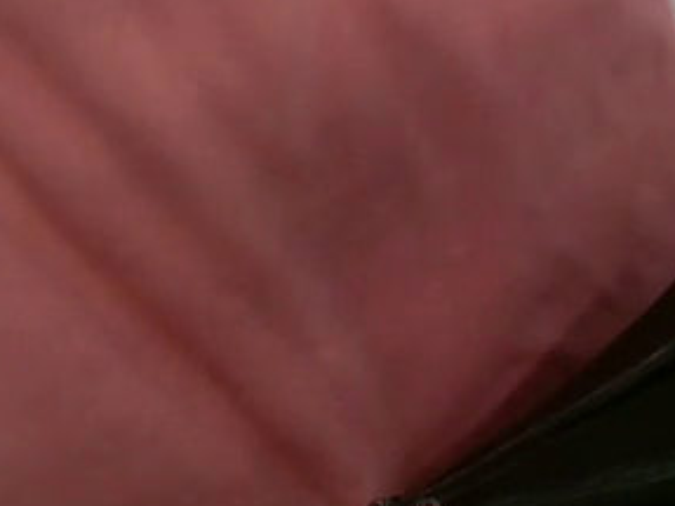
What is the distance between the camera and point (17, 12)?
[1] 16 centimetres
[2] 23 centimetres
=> [1] 16 centimetres
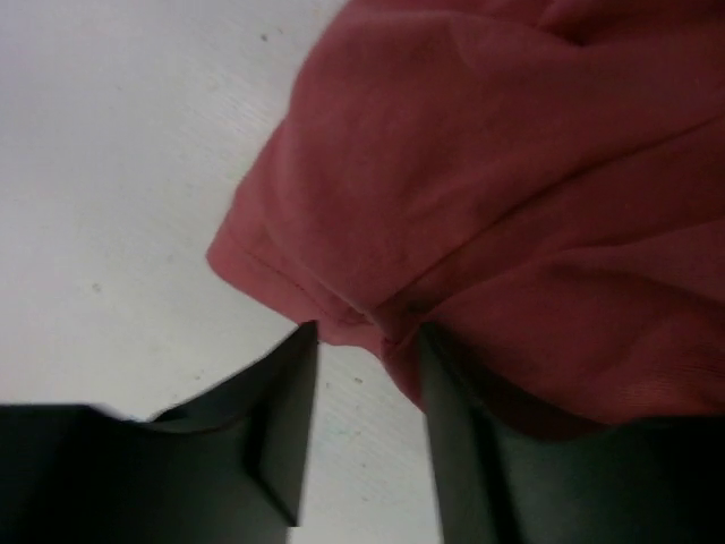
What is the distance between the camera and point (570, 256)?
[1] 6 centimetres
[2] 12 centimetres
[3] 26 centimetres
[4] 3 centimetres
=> [2] 12 centimetres
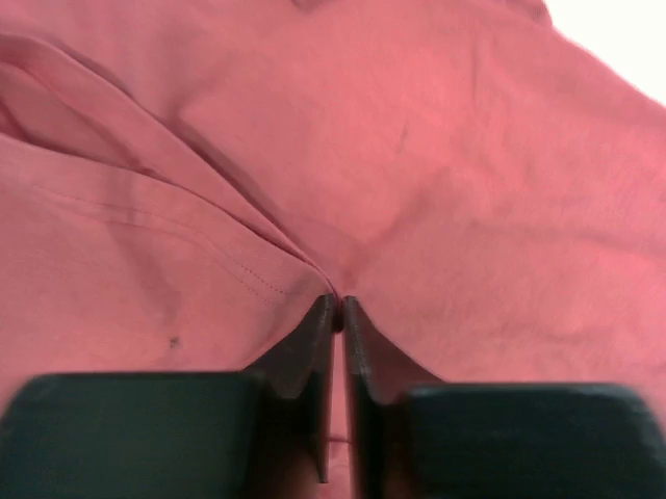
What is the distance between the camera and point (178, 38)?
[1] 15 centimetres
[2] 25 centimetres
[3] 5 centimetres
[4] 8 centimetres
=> [1] 15 centimetres
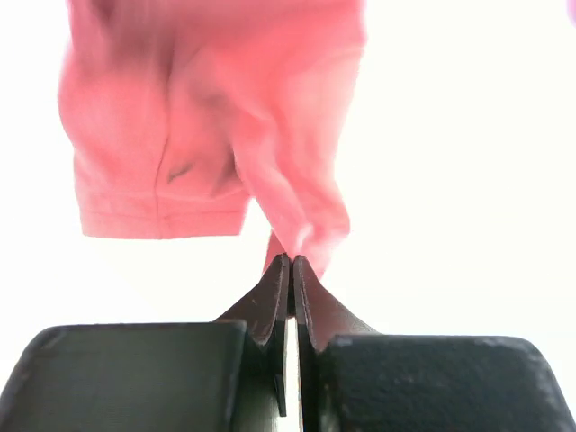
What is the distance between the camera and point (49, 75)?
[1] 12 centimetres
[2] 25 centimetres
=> [2] 25 centimetres
